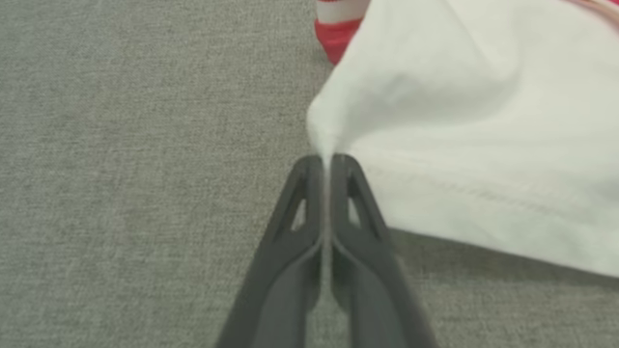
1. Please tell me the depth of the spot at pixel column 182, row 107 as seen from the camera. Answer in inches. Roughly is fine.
~7 inches.
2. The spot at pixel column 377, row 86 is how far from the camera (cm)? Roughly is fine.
~12 centimeters.
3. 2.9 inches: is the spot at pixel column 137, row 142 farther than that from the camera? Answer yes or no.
Yes.
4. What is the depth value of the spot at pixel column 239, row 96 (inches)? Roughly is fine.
~7 inches.
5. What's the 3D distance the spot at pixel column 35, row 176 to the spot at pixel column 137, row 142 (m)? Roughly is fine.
~0.04 meters.
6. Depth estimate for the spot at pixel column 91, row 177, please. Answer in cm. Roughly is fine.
~16 centimeters.
